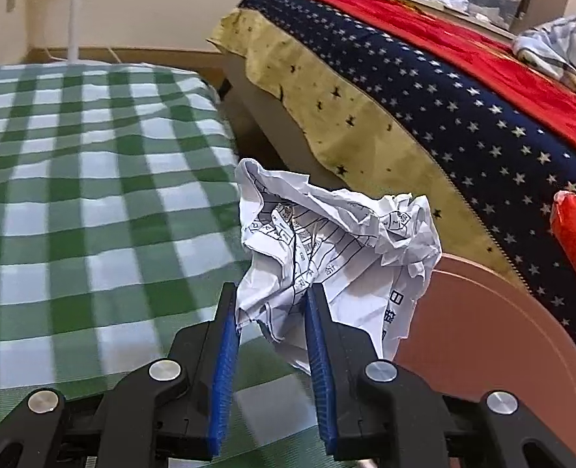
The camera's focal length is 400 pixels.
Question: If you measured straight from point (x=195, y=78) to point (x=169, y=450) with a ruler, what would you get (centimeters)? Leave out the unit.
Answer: 47.9

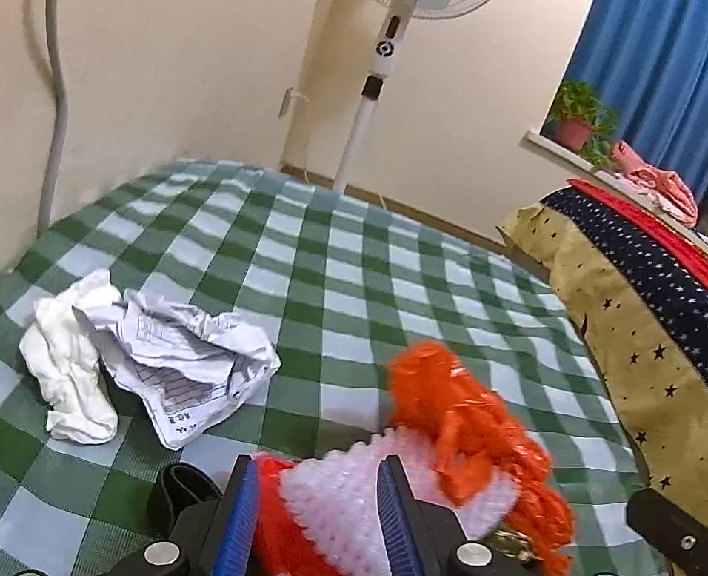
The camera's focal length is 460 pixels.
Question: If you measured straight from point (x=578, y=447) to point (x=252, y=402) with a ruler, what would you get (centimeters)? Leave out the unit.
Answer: 21.7

